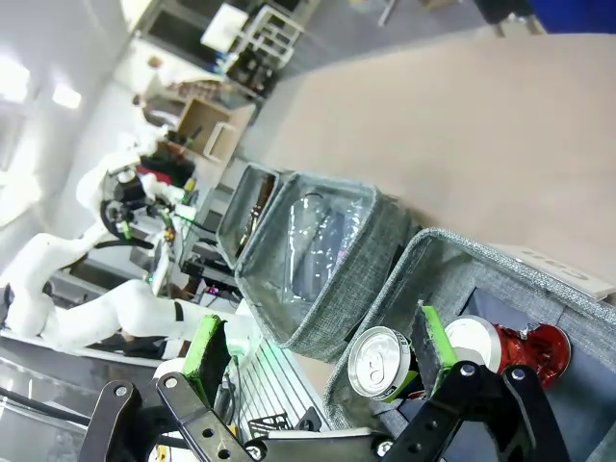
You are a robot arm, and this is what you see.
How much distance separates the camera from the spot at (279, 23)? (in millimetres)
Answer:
~4277 mm.
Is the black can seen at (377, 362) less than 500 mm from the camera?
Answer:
Yep.
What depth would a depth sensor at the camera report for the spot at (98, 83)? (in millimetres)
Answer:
~3554 mm.
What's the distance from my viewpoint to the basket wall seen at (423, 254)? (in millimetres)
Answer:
~329 mm.
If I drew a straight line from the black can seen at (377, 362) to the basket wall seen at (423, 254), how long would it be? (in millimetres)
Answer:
~128 mm.
